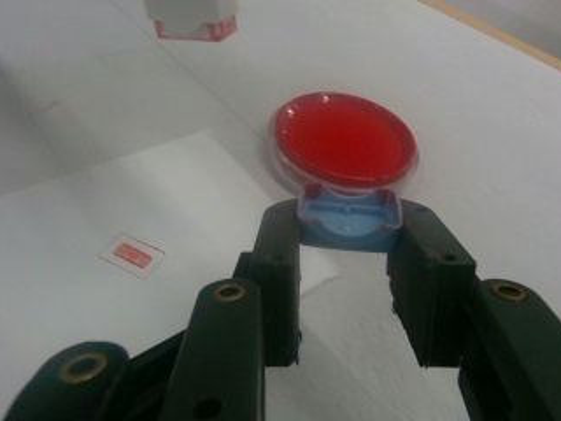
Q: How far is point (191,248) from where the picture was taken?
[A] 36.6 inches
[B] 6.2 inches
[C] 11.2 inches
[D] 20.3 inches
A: [B]
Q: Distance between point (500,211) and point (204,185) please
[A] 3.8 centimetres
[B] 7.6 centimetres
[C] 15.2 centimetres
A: [C]
